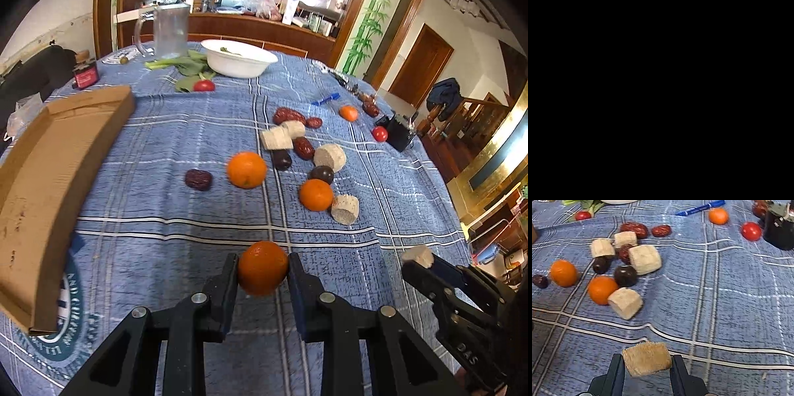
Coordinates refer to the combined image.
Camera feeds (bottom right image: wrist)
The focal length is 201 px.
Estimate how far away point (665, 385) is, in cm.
15.3
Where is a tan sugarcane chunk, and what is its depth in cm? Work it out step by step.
Location: (646, 358)
Opposite edges: (642, 342), (652, 373)
Size in pixels = √((652 - 642)² + (373 - 342)²) = 33 px
Actual size ≈ 1.9 cm
Depth = focal length · actual size / size in pixels = 201 · 1.9 / 33 = 11.6 cm
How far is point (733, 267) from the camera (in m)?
0.23
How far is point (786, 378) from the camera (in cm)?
12.8
